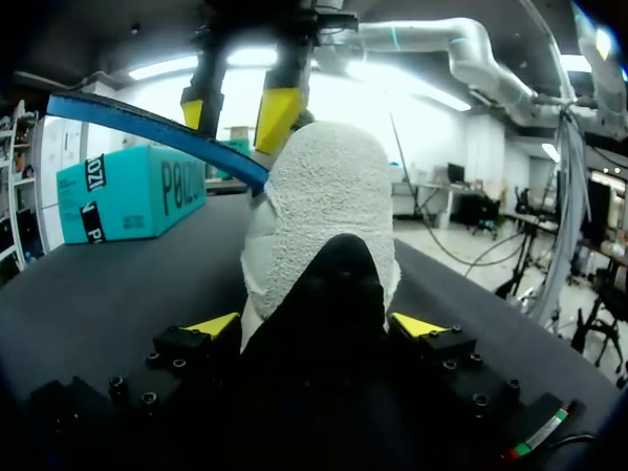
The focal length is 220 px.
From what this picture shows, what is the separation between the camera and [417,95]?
3200 mm

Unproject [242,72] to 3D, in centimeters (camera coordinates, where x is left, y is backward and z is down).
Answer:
(105.0, -247.4, -237.0)

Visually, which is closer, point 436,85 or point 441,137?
point 436,85

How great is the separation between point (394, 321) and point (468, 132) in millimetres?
5367

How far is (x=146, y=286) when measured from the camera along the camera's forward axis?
0.551 feet

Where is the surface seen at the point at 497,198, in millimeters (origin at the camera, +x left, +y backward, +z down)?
(-3128, -2784, -623)

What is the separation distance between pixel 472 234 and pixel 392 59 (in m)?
3.089

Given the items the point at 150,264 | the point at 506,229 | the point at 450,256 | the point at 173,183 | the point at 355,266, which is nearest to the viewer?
the point at 355,266

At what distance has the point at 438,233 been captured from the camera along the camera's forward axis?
3.093 m

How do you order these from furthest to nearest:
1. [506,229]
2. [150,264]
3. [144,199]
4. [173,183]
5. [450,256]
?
[506,229] > [450,256] > [173,183] > [144,199] > [150,264]

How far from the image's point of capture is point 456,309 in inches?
5.87

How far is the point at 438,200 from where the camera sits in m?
3.554

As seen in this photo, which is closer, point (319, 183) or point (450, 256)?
point (319, 183)

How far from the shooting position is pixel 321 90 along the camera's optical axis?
2.844 m

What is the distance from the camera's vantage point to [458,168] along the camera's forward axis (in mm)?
3580

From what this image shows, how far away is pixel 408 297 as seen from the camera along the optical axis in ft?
0.568

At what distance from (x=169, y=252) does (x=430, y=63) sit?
4.291 meters

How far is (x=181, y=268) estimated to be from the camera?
216mm

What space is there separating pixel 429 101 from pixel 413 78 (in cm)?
98.2

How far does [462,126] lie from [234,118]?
4492 mm

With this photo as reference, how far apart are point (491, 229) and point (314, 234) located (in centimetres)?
430.1

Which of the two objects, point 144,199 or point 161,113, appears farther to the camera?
point 161,113

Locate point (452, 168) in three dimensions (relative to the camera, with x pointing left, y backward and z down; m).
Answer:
(-2.675, -3.545, -1.297)
